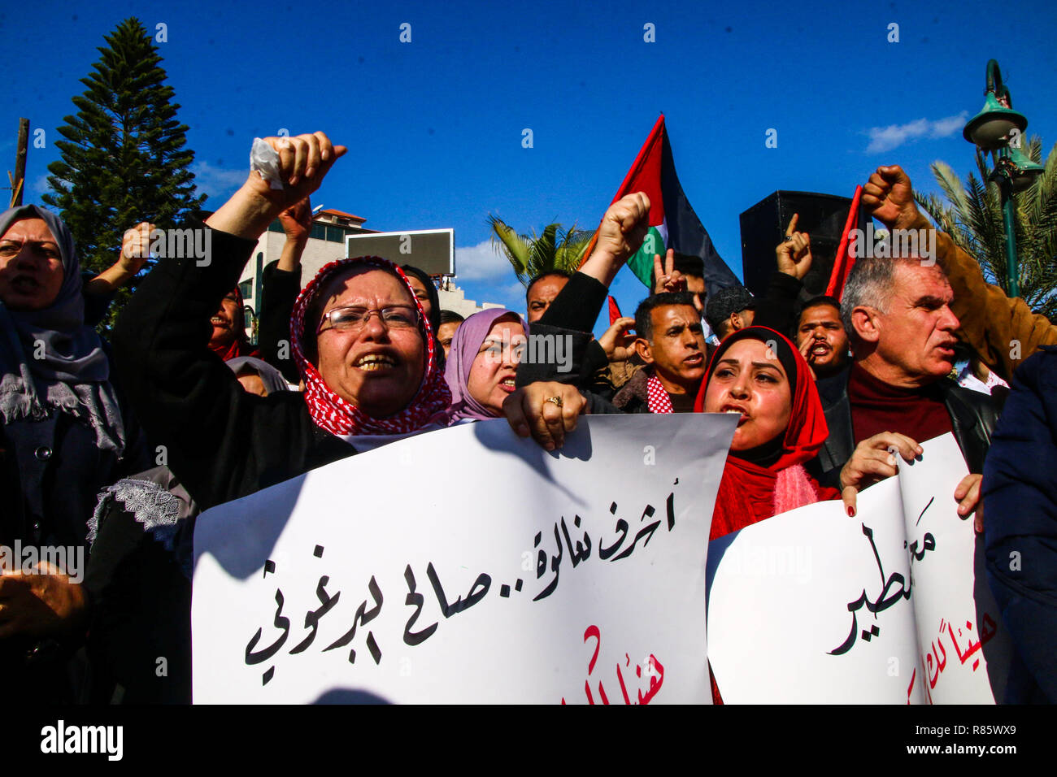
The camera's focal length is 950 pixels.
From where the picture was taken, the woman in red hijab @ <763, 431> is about 151 cm away.
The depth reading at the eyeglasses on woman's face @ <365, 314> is 135 cm.
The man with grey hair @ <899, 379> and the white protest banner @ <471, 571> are 93 cm apart.
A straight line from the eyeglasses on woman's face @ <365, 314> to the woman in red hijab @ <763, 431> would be 65 cm long.
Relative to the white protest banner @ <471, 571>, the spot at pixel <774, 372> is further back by 47 cm.
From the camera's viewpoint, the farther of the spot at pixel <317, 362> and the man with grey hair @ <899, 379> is the man with grey hair @ <899, 379>.
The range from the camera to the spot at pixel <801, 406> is 154 cm.
